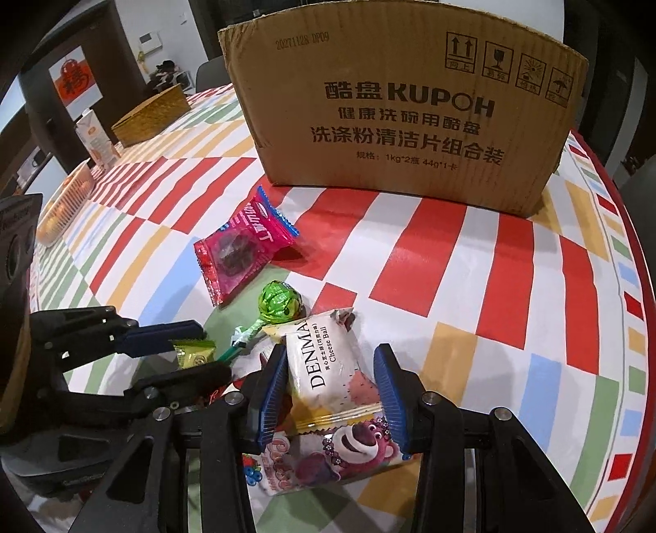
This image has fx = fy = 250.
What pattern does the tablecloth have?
Multicoloured stripes and checks
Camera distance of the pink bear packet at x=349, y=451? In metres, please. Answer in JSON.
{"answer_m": 0.099}
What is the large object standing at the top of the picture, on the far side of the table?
It is a brown cardboard box with printed writing on it.
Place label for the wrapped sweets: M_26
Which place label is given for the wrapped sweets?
The place label for the wrapped sweets is M_26.
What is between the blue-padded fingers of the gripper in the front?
A white and yellow snack packet is between the fingers, with a pink packet printed with a cartoon bear beneath it.
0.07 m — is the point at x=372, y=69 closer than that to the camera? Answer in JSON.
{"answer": false}
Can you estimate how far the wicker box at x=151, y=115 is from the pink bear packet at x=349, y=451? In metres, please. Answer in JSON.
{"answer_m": 0.729}
